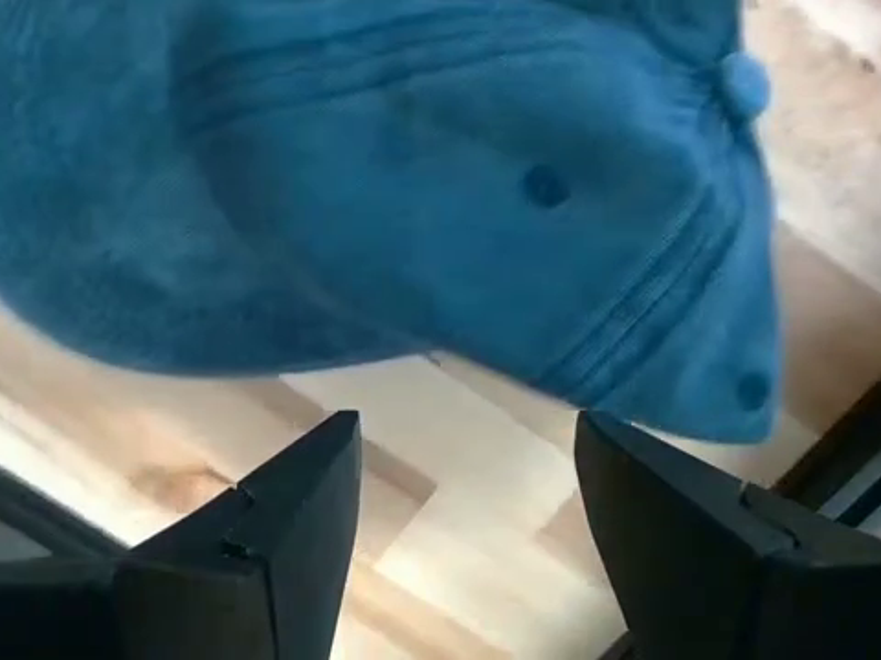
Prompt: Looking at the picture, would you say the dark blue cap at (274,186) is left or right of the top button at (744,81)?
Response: left

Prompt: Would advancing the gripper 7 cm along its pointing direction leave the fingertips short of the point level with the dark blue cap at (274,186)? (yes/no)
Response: No.

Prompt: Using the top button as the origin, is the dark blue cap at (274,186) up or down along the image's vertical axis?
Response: down

